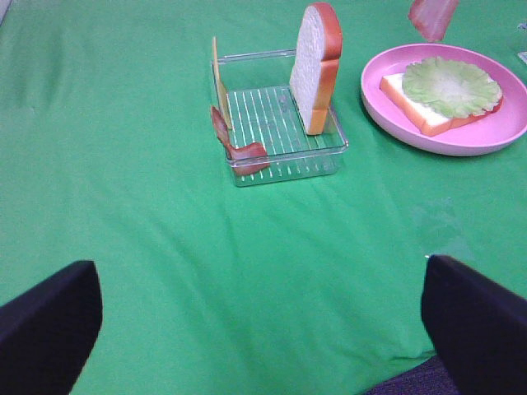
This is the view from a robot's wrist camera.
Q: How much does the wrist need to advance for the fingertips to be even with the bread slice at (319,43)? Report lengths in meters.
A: 0.365
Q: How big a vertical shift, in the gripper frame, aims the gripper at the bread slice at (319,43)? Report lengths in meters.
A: 0.054 up
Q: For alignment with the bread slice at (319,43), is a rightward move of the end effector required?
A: yes
